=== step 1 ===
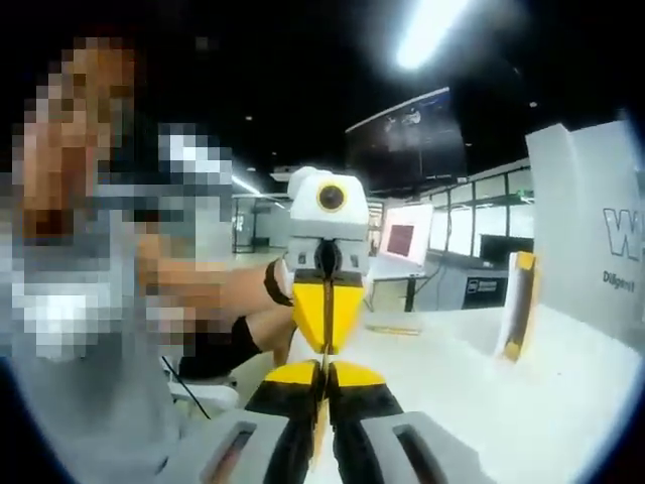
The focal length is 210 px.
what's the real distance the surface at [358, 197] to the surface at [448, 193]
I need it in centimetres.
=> 492.2 centimeters
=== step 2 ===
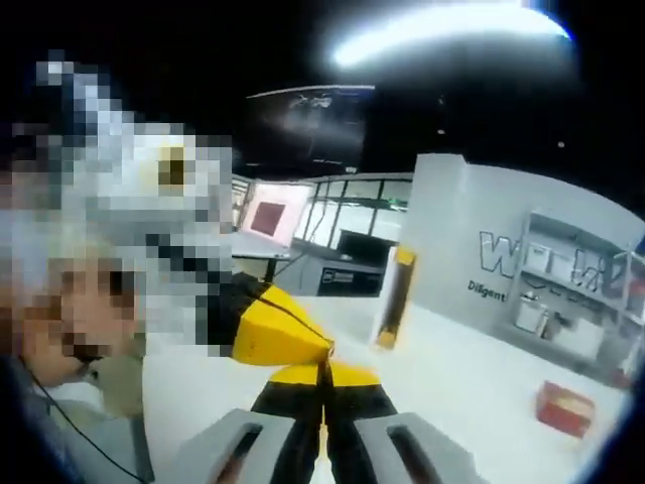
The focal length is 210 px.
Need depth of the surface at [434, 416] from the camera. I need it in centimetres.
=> 24.1 centimeters
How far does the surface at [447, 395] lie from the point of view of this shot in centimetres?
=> 29.9 centimeters
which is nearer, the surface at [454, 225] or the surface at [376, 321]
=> the surface at [376, 321]
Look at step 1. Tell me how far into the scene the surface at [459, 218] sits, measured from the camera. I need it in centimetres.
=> 378.6 centimeters
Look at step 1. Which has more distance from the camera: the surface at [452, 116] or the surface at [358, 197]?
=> the surface at [452, 116]
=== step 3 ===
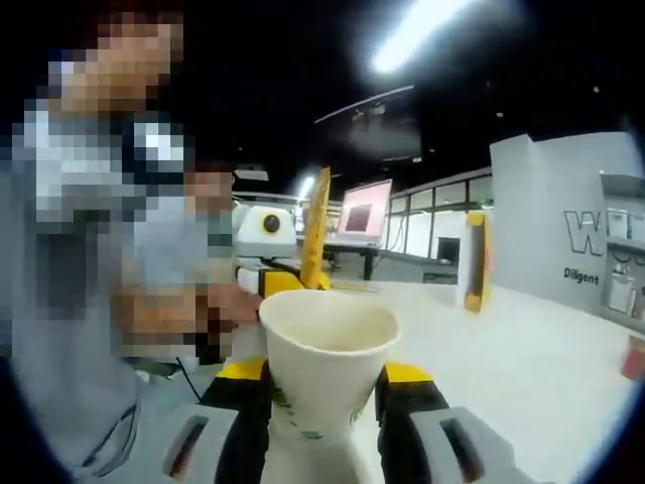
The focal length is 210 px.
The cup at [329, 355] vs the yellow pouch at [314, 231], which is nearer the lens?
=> the cup
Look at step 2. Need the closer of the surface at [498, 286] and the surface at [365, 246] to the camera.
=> the surface at [498, 286]
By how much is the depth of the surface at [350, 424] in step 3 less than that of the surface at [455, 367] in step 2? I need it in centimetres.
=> 33.6 centimeters
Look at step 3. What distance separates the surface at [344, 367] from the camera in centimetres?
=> 6.7 centimeters
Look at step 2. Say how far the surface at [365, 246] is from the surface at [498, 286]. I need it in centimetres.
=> 225.8 centimeters
